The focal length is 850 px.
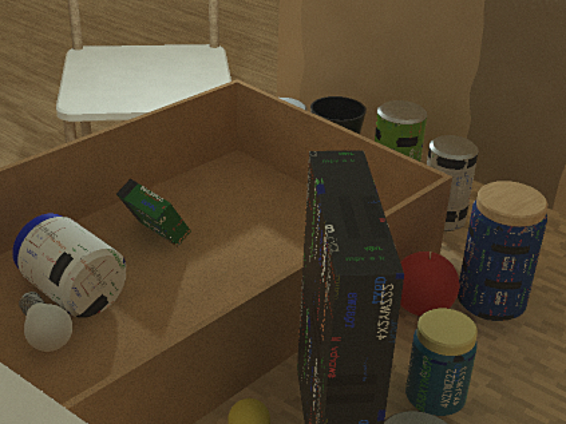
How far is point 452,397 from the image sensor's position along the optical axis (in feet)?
2.889

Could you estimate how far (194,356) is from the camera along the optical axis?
0.836m

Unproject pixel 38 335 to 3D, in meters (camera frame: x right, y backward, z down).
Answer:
(-0.265, -0.931, 0.133)

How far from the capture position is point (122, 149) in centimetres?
119.1

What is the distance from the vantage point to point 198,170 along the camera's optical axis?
1309 mm

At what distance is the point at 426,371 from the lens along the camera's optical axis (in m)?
0.868

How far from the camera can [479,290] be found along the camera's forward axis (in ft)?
3.327

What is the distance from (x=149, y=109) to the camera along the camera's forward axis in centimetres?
209.6

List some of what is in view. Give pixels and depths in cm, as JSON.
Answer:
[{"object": "ball", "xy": [249, 420], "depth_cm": 83.9}, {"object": "bulb", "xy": [44, 323], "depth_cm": 93.2}, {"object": "box", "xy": [154, 212], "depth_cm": 109.3}, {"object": "jar", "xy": [442, 361], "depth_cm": 85.3}]

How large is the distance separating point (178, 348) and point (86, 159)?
427 mm

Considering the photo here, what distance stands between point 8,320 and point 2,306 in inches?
1.10

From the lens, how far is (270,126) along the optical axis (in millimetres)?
1288

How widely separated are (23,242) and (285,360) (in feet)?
1.108

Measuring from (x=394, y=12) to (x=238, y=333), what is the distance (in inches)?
26.39

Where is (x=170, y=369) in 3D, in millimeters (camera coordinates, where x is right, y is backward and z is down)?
(-107, -817, 150)
